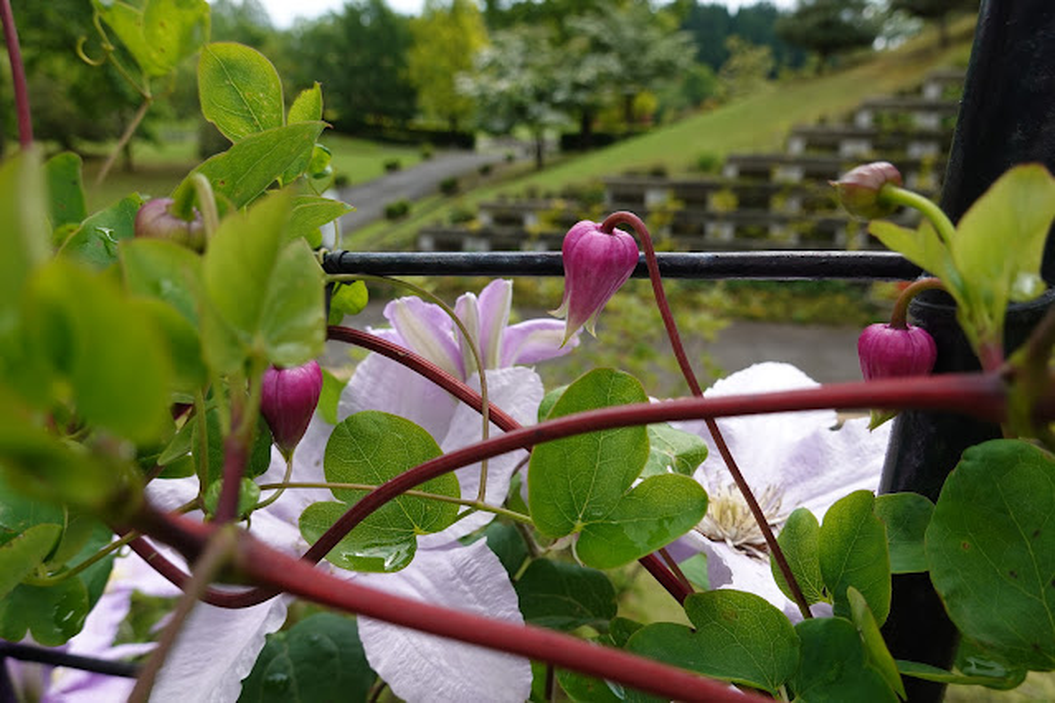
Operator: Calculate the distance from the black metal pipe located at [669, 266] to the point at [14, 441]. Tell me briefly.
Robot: About 0.298 m apart.
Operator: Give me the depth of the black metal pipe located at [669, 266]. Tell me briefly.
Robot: Somewhere near 0.426 m.
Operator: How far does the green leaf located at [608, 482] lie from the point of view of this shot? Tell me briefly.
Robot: Around 0.328 m.
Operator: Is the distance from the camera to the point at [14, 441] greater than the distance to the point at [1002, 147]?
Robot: no
